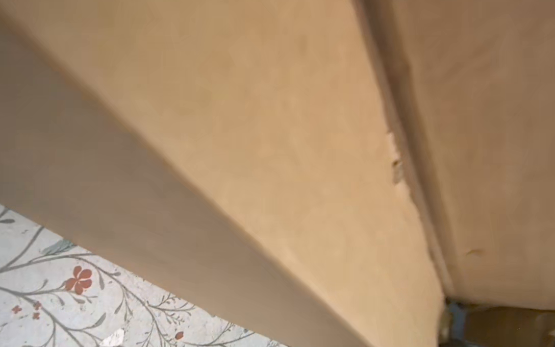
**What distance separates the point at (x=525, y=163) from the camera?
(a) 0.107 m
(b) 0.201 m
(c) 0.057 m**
a

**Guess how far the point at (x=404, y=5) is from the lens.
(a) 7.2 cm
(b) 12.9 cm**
a

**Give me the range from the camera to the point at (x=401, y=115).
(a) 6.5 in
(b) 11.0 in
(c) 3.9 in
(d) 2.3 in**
c

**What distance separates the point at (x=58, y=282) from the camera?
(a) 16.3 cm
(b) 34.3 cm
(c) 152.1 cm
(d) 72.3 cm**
a

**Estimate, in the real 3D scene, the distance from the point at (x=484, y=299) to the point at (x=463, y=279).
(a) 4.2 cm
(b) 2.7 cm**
b

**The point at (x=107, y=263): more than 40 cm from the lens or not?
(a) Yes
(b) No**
b

